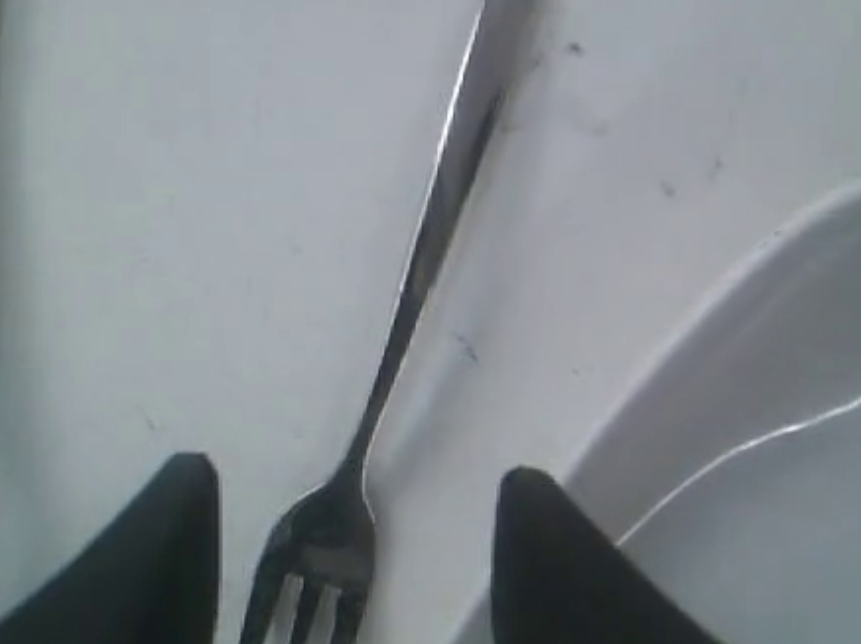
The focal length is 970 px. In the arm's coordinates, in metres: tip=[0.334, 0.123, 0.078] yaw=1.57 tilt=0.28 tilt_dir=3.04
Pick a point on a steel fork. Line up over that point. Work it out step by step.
Steel fork: at (398, 363)
Where the gripper would land: (347, 460)
Offset right in the picture ≈ 0.010 m
Offset up in the picture ≈ 0.019 m
Picture right, in the arm's axes = (cos(yaw), sin(yaw)) = (cos(1.57), sin(1.57)) = (0.001, 1.000)
Picture up, in the arm's axes = (-sin(yaw), cos(yaw)) = (-1.000, 0.001)
Move = offset right × picture right + offset up × picture up = 0.010 × (0.001, 1.000) + 0.019 × (-1.000, 0.001) = (-0.019, 0.010) m
New position = tip + move = (0.334, 0.123) + (-0.019, 0.010) = (0.315, 0.133) m
Length of the move = √((-0.019)² + 0.010²) = 0.021 m
Already lined up (within 0.02 m)? 0.021 ≥ 0.02, so no
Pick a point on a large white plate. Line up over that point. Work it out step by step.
Large white plate: at (802, 540)
Where the gripper would land: (347, 460)
Offset right in the picture ≈ 0.094 m
Offset up in the picture ≈ -0.016 m
Picture right, in the arm's axes = (cos(yaw), sin(yaw)) = (cos(1.57), sin(1.57)) = (0.001, 1.000)
Picture up, in the arm's axes = (-sin(yaw), cos(yaw)) = (-1.000, 0.001)
Move = offset right × picture right + offset up × picture up = 0.094 × (0.001, 1.000) + (-0.016) × (-1.000, 0.001) = (0.016, 0.094) m
New position = tip + move = (0.334, 0.123) + (0.016, 0.094) = (0.350, 0.217) m
Length of the move = √(0.016² + 0.094²) = 0.095 m
Already lined up (within 0.02 m)? 0.095 ≥ 0.02, so no
